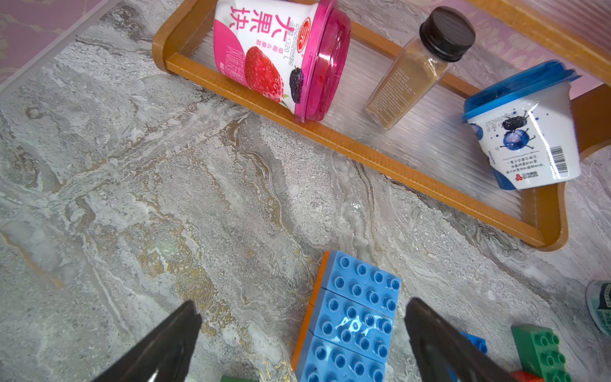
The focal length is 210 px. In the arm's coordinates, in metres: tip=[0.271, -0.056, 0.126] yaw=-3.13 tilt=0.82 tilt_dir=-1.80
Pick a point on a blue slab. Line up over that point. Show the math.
Blue slab: pixel (327, 362)
Spot straight below the gripper: (273, 285)
Error right in the picture ≈ 0.038 m
Error up in the picture ≈ -0.047 m
Picture right, in the arm's axes = (cos(yaw), sin(yaw)) = (cos(-3.13), sin(-3.13)) = (-1.000, -0.012)
Picture up, in the arm's axes = (-sin(yaw), cos(yaw)) = (0.012, -1.000)
Move = error right × picture right + error up × picture up = 0.038 × (-1.000, -0.012) + (-0.047) × (0.012, -1.000) = (-0.039, 0.047) m
New position = tip + move = (0.271, -0.056) + (-0.039, 0.047) = (0.232, -0.009) m
Distance to move = √((-0.039)² + 0.047²) = 0.061 m
Lined up already (within 0.02 m)? 0.061 ≥ 0.02, so no
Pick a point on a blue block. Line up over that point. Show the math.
Blue block: pixel (353, 279)
Spot straight below the gripper: (273, 285)
Error right in the picture ≈ 0.063 m
Error up in the picture ≈ 0.006 m
Picture right, in the arm's axes = (cos(yaw), sin(yaw)) = (cos(-3.13), sin(-3.13)) = (-1.000, -0.012)
Picture up, in the arm's axes = (-sin(yaw), cos(yaw)) = (0.012, -1.000)
Move = error right × picture right + error up × picture up = 0.063 × (-1.000, -0.012) + 0.006 × (0.012, -1.000) = (-0.063, -0.007) m
New position = tip + move = (0.271, -0.056) + (-0.063, -0.007) = (0.208, -0.063) m
Distance to move = √((-0.063)² + (-0.007)²) = 0.063 m
Lined up already (within 0.02 m)? 0.063 ≥ 0.02, so no
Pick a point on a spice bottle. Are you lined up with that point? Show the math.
Spice bottle: pixel (444, 38)
Spot straight below the gripper: (273, 285)
Error right in the picture ≈ 0.113 m
Error up in the picture ≈ 0.174 m
Picture right, in the arm's axes = (cos(yaw), sin(yaw)) = (cos(-3.13), sin(-3.13)) = (-1.000, -0.012)
Picture up, in the arm's axes = (-sin(yaw), cos(yaw)) = (0.012, -1.000)
Move = error right × picture right + error up × picture up = 0.113 × (-1.000, -0.012) + 0.174 × (0.012, -1.000) = (-0.111, -0.175) m
New position = tip + move = (0.271, -0.056) + (-0.111, -0.175) = (0.160, -0.231) m
Distance to move = √((-0.111)² + (-0.175)²) = 0.207 m
Lined up (within 0.02 m)? 0.207 ≥ 0.02, so no
